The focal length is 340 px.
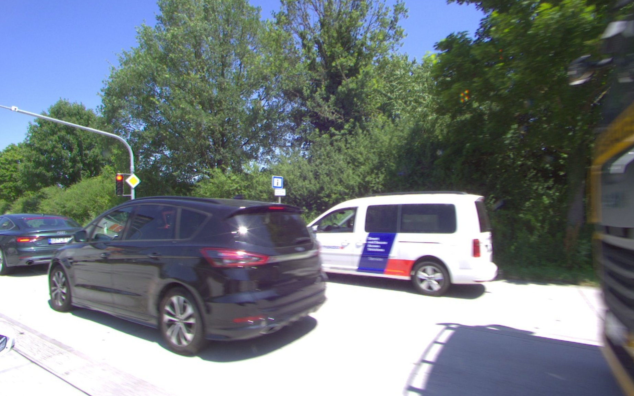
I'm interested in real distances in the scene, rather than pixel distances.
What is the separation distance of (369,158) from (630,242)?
12941 millimetres

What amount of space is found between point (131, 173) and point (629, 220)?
25865mm

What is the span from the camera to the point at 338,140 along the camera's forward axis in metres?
17.0

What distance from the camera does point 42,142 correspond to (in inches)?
1410

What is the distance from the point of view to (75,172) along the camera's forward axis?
37.7 metres

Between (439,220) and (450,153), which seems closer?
(439,220)

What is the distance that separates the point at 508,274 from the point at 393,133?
23.8ft

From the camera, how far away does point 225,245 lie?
336 centimetres

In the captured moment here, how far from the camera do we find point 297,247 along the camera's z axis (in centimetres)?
378

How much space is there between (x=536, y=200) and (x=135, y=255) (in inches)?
472

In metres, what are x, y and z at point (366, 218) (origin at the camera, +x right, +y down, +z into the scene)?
(0.99, 0.39, 6.75)

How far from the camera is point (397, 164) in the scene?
13.9m

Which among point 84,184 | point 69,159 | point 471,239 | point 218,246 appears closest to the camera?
point 218,246

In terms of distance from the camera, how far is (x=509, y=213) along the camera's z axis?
10.5m

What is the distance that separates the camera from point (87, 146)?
3801cm

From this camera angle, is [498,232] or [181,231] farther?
[498,232]

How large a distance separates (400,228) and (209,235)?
3.94 m

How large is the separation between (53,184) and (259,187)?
113 ft

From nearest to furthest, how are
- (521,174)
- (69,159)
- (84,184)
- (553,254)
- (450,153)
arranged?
(553,254) < (521,174) < (450,153) < (84,184) < (69,159)

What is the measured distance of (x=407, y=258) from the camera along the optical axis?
6266 mm

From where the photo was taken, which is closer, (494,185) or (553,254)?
(553,254)

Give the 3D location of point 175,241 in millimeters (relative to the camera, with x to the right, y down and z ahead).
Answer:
(-1542, 455, 3642)

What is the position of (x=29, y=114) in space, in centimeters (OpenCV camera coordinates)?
(-1309, -365, 1526)
